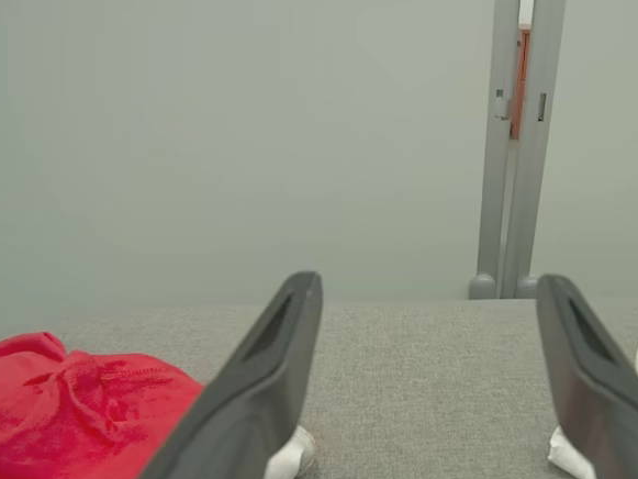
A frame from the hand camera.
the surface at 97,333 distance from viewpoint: 44 centimeters
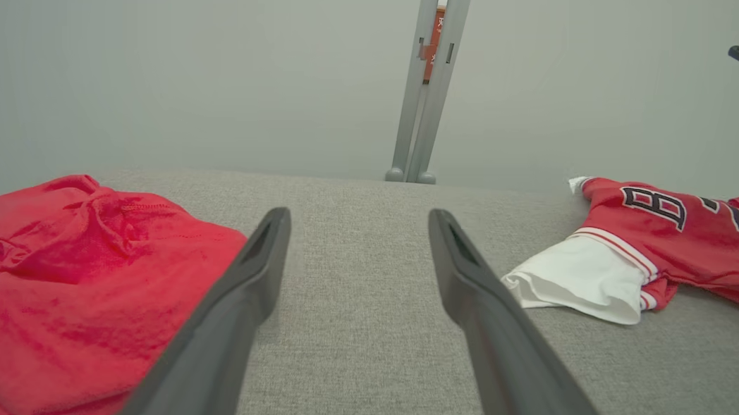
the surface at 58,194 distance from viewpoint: 28 centimeters
